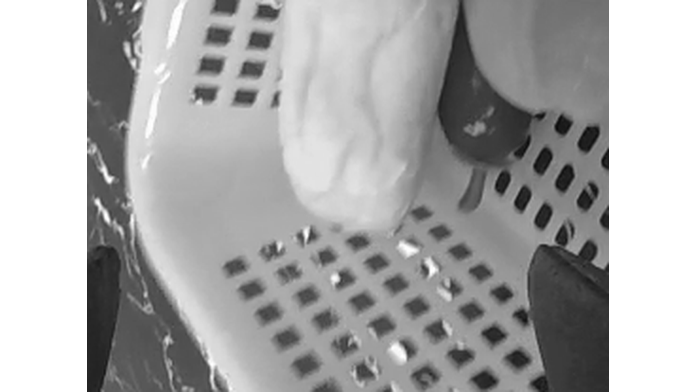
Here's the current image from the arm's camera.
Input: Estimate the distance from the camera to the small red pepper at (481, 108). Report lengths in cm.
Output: 21.6 cm
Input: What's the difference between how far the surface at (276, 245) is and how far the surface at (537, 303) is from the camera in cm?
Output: 8.9 cm
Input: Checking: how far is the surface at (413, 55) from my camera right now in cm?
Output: 19.5 cm
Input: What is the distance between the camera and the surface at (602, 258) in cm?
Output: 23.1 cm
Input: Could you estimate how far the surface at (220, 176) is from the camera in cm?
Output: 25.3 cm
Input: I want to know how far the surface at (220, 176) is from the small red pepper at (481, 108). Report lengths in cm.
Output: 9.2 cm
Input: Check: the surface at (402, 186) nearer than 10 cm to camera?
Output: No
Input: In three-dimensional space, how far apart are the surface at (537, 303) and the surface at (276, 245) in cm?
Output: 10.8 cm
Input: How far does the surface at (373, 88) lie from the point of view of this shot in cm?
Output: 20.1 cm
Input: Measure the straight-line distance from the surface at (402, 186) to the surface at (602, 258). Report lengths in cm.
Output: 6.7 cm
